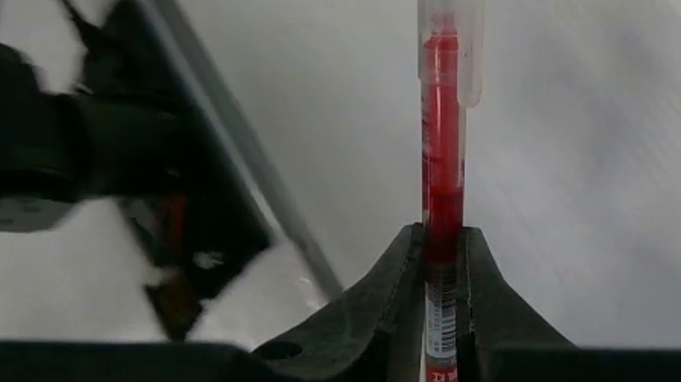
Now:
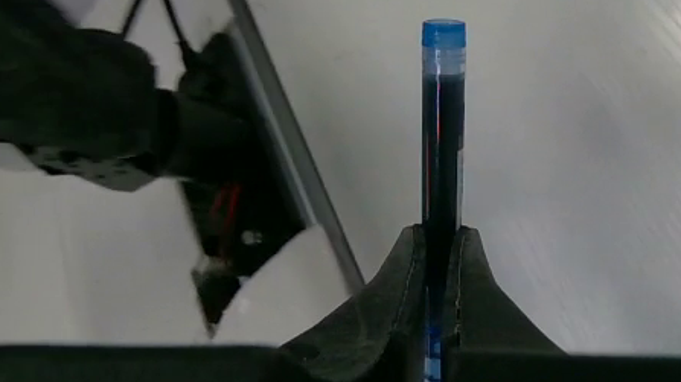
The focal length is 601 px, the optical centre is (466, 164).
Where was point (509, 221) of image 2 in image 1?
[521, 234]
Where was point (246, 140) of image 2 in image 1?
[179, 135]
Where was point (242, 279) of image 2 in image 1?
[205, 302]
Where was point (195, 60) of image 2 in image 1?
[96, 36]
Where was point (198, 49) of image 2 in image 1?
[97, 22]
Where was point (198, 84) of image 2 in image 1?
[106, 69]
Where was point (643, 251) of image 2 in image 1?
out of view
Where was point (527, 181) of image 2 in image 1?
[539, 186]
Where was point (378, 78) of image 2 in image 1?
[332, 53]
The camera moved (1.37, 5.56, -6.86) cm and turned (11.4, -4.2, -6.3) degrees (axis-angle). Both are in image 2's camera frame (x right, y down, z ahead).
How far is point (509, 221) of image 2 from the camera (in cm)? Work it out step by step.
In image 1: (521, 234)
Lens distortion: small
With the camera's turn undone = (521, 234) rotated by (-11.4, 4.2, 6.3) degrees = (554, 369)
Parallax in y = 369 - 221 = 148 px
Pixels from centre = 369 - 164 = 205 px
Depth = (focal length * move down - pixels from centre * move ahead) / parallax = (601 * 5.56 - 205 * (-6.86)) / 148 = (3341.56 - (-1406.3)) / 148 = 4747.86 / 148 = 32.1 cm
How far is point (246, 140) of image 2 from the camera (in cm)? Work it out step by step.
In image 1: (179, 135)
Lens distortion: small
With the camera's turn undone = (179, 135) rotated by (-11.4, 4.2, 6.3) degrees = (228, 226)
Parallax in y = 226 - 140 = 86 px
Pixels from centre = 226 - 164 = 62 px
Depth = (focal length * move down - pixels from centre * move ahead) / parallax = (601 * 5.56 - 62 * (-6.86)) / 86 = (3341.56 - (-425.32)) / 86 = 3766.88 / 86 = 43.8 cm
